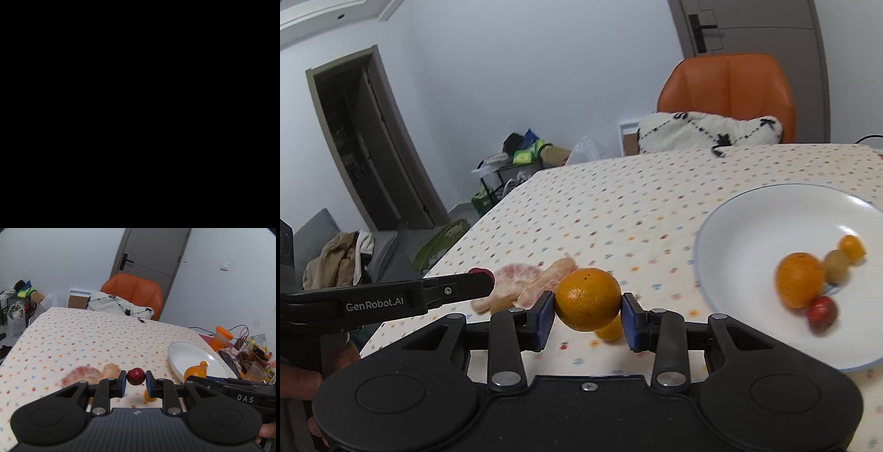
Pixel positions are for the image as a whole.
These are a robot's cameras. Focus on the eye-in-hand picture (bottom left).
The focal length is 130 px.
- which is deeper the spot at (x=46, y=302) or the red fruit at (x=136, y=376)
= spot at (x=46, y=302)
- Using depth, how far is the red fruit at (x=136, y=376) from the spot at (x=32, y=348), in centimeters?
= 25.7
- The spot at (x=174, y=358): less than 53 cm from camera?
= Yep.
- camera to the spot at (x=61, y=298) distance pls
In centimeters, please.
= 142.8
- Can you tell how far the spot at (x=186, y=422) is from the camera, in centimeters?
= 5.0
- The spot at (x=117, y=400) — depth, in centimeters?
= 20.5
